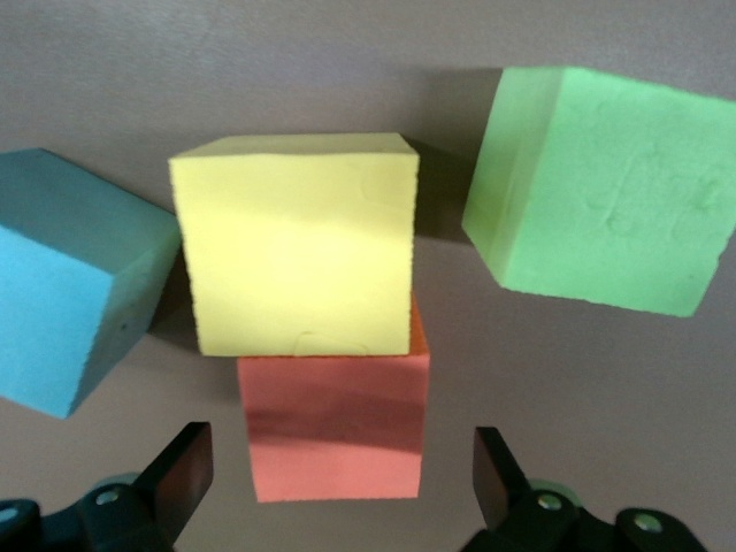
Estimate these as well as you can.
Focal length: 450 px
how far the pink block at (336, 422) from gripper fingers
Use cm. roughly 2.3 cm
Up or down from the gripper's aim in the wrist cam: how far to the green foam cube at (602, 198)? Use cm. Around 8.8 cm up, I think.
In which direction and by how much should the end effector translate sideways to align with the green foam cube at (602, 198)? Use cm. Looks like 7.2 cm right.
